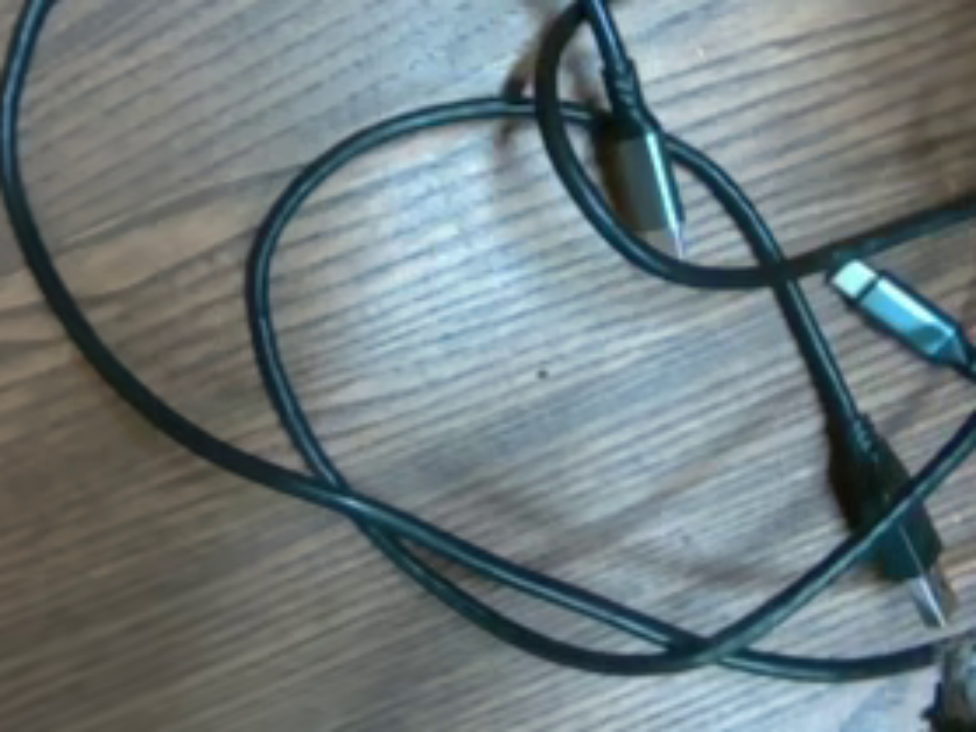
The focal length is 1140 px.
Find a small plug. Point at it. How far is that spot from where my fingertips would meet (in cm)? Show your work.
Where the fingertips would meet: at (373, 714), depth ≈ 9.5 cm
Small plug: at (634, 152), depth ≈ 24.2 cm
Ahead = object depth − fingertip depth = 24.2 − 9.5 = 14.7 cm
Right of the fingertips ≈ 5.4 cm
Down from the fingertips ≈ -6.8 cm
Straight-line distance = √(ahead² + right² + down²) = √(14.7² + 5.4² + (-6.8)²) = 17.1 cm
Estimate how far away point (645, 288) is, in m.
0.25
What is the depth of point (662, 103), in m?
0.25
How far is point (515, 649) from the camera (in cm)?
25.7
